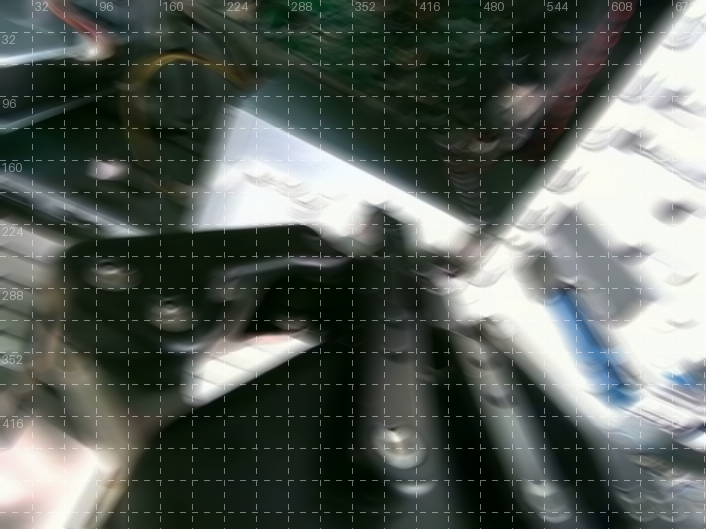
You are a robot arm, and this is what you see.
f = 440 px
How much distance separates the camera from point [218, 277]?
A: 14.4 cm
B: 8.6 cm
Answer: B
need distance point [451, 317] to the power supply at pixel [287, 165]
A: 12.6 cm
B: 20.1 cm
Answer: A
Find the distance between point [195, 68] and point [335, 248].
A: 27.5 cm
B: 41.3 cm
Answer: A
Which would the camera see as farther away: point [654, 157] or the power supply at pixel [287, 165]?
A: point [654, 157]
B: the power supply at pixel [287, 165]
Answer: A
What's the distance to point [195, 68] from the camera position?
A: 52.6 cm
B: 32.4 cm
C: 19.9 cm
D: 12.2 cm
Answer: B
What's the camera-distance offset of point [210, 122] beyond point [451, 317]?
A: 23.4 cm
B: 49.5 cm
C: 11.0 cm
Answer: A
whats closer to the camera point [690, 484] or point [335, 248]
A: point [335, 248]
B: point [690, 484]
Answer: A
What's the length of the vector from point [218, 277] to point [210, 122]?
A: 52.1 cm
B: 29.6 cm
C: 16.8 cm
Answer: B
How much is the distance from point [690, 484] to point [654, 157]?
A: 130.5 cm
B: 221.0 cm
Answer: B
